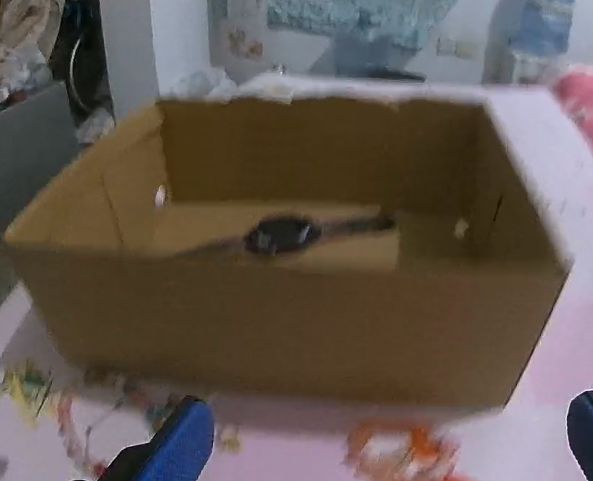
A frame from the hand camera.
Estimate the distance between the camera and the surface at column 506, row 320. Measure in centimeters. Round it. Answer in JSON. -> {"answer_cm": 17}
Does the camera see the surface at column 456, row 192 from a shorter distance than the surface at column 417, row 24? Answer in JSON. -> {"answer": true}
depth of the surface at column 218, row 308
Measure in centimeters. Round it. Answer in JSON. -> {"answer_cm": 20}
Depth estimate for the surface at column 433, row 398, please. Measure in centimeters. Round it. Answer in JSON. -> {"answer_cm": 22}
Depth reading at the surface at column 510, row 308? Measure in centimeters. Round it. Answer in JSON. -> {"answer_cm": 17}
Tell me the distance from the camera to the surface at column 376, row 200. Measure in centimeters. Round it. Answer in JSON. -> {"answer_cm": 38}
